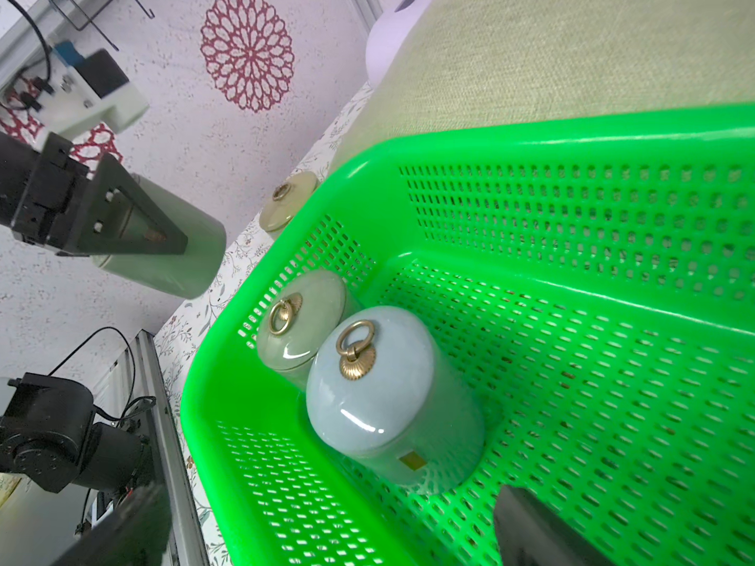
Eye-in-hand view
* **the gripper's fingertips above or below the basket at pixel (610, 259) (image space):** below
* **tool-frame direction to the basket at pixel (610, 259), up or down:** up
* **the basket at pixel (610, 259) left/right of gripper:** right
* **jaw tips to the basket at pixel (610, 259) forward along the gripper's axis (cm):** 13
